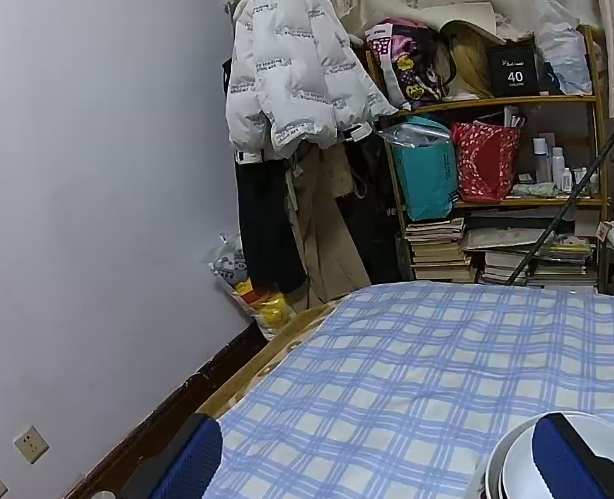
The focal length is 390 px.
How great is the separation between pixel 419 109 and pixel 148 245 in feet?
3.096

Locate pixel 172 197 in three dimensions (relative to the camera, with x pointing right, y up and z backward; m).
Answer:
(-0.459, 0.184, -1.258)

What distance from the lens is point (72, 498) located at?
84.9 cm

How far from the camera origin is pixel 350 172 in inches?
51.00

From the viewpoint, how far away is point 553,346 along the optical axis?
431 millimetres

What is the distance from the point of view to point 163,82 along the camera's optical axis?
1215 millimetres

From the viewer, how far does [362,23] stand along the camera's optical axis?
1.195 m

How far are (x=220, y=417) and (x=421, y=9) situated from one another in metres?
1.431

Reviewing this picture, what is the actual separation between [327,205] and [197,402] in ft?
2.692

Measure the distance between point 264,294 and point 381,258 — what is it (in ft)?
1.417

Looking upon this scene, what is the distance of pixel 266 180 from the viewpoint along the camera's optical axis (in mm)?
1202

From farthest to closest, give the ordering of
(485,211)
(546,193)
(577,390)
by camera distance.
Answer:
(485,211) > (546,193) > (577,390)

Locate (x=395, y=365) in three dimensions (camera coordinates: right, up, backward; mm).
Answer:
(119, -157, -503)

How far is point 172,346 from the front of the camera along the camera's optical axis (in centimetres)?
124.2

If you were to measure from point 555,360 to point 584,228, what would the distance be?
2.818 ft

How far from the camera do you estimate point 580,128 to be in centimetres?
103.3

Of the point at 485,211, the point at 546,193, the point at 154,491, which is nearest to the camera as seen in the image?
the point at 154,491

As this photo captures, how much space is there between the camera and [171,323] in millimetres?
1244

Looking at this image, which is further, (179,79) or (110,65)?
(179,79)

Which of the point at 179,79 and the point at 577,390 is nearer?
the point at 577,390

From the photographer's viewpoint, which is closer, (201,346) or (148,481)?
(148,481)

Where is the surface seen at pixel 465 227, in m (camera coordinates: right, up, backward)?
(0.532, 0.084, -1.241)

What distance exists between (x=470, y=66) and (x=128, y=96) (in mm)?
1069
